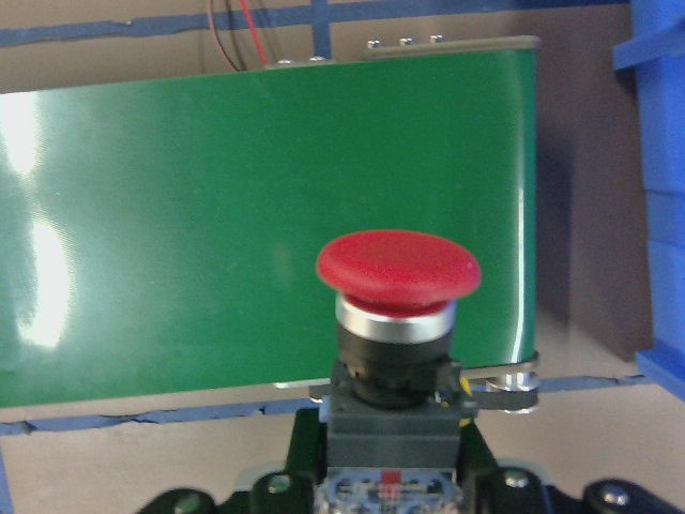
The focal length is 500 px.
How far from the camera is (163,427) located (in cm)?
32.9

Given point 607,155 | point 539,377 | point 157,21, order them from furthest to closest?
1. point 539,377
2. point 607,155
3. point 157,21

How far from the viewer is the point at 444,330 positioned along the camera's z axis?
0.125 m

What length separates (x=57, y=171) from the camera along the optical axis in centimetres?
22.7

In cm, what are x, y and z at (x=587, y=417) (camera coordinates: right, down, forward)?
(16.3, 10.8, 33.4)

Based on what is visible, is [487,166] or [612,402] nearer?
[487,166]

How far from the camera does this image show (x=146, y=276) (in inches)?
9.33

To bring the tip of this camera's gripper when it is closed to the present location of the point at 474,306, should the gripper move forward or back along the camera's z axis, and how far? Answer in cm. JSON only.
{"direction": "forward", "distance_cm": 8.3}

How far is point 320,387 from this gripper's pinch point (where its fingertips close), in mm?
116

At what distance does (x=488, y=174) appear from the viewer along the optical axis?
9.11 inches

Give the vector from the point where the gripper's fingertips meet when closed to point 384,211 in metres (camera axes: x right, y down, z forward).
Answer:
(0.007, -0.079, 0.074)

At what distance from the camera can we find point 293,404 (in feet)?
1.077

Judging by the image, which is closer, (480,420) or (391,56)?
(391,56)

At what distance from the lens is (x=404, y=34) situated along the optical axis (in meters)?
0.284

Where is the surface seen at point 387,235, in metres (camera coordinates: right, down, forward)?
(0.012, -0.006, 0.139)

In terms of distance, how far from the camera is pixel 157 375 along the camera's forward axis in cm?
24.5

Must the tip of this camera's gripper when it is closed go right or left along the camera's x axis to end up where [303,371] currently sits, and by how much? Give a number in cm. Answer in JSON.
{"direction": "left", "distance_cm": 3.2}

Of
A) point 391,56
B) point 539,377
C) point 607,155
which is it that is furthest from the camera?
point 539,377

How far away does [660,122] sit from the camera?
276mm

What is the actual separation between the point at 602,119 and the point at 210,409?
30.4cm

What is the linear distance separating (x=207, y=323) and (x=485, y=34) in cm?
22.2

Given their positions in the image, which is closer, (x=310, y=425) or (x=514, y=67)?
(x=310, y=425)

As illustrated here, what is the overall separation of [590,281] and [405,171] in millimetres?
163

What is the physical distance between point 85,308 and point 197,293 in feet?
0.179

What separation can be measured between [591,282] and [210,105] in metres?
0.250

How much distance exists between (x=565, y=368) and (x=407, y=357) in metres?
0.247

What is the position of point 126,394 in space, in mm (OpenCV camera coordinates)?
(-108, 68, 246)
